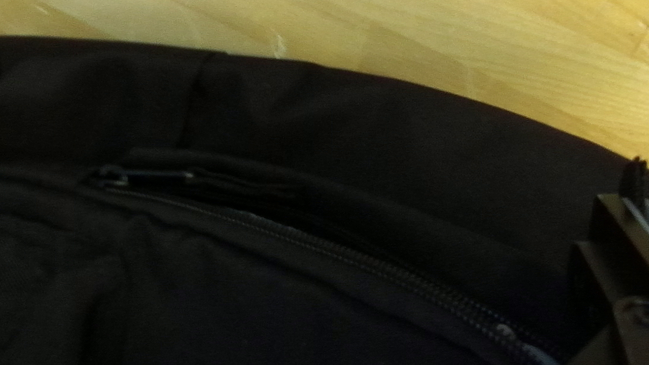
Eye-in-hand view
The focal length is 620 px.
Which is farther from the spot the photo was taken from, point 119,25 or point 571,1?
point 119,25
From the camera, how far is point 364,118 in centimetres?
22 centimetres
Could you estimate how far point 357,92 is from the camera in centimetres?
23 centimetres
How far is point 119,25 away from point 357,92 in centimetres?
12 centimetres
